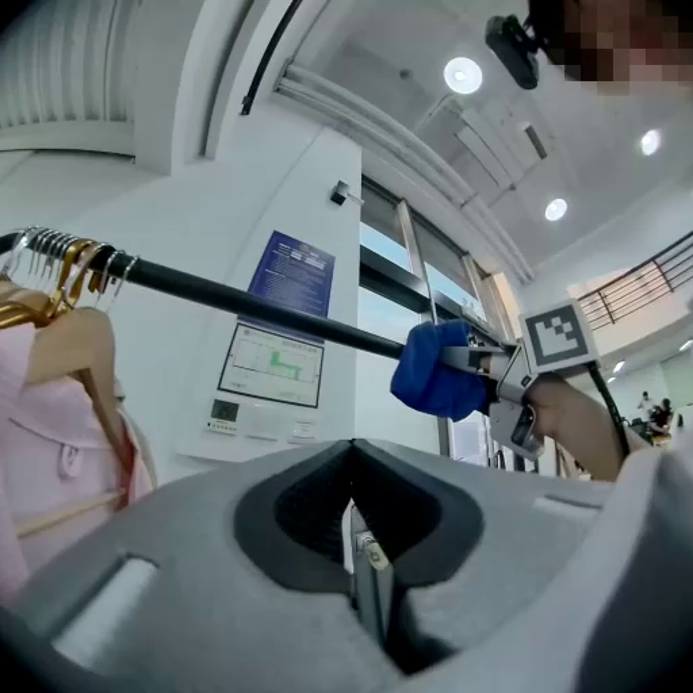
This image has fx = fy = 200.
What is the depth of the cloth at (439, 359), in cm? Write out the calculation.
Real span ≈ 12.5 cm
Edge pixels: (439, 325), (439, 416)
Apparent span = 416 − 325 = 91 px
Depth = focal length × real span / apparent span = 200 × 12.5 / 91 = 27.5 cm
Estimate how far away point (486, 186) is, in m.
2.89
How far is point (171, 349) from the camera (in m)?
0.45
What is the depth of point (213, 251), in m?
0.60
